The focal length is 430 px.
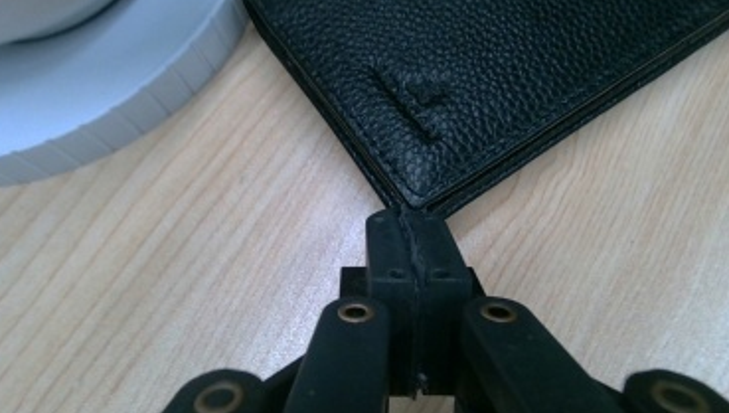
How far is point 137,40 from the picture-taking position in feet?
0.43

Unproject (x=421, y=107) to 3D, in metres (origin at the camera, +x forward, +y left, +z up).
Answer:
(0.116, -0.015, 0.026)

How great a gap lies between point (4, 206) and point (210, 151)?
0.07m

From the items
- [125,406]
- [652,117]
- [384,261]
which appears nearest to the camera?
[384,261]

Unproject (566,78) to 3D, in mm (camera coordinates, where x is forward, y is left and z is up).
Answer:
(117, -54, 35)

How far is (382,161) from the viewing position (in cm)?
10.8

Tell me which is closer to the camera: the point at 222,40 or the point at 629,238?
the point at 629,238

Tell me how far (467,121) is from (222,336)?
0.09m

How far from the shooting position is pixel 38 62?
13.1 centimetres

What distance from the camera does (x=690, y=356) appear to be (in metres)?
0.10

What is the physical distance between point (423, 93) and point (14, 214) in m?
0.13

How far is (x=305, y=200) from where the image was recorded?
12.5 cm

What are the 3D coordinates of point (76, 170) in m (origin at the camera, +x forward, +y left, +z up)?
(0.132, 0.090, 0.011)

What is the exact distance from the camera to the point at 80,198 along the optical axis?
0.13m

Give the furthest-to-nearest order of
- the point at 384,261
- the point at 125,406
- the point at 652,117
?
the point at 652,117, the point at 125,406, the point at 384,261

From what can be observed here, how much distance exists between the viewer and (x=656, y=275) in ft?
0.37

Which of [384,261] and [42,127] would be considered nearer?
[384,261]

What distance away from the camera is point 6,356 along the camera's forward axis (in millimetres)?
113

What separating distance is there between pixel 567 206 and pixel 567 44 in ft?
0.15

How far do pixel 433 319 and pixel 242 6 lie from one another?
12.1cm

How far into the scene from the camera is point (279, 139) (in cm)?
13.2

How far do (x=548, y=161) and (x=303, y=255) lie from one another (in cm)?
7.5

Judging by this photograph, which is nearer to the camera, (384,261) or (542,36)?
(384,261)
